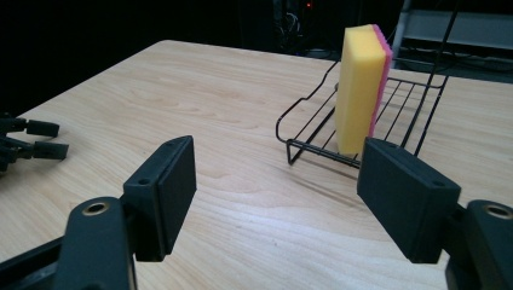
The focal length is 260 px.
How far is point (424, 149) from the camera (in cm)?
31.7
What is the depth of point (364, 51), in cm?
21.4
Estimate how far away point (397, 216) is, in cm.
7.9
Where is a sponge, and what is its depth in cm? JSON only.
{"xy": [365, 50], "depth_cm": 21.5}
